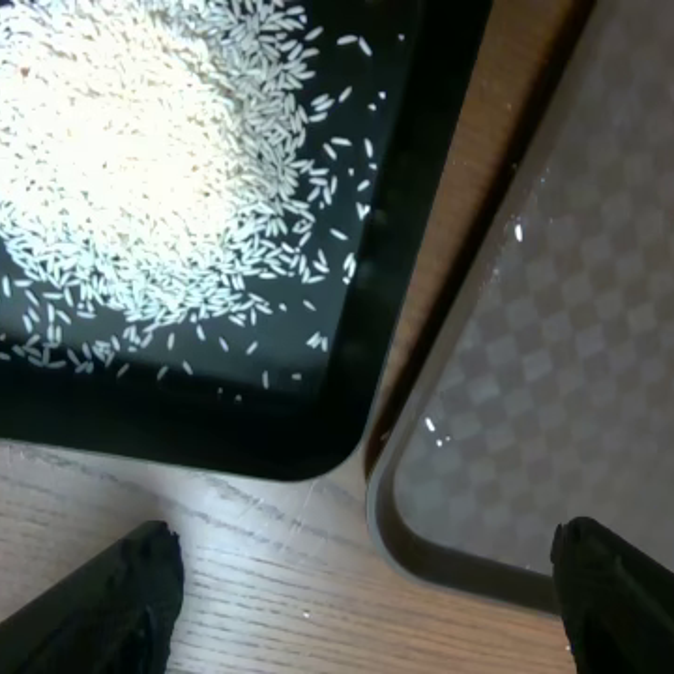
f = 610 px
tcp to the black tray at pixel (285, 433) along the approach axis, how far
About 0.124 m, forward only.
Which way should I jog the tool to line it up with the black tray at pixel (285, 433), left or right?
I'm going with left.
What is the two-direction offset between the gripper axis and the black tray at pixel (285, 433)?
Move the gripper 0.029 m left and 0.064 m down.
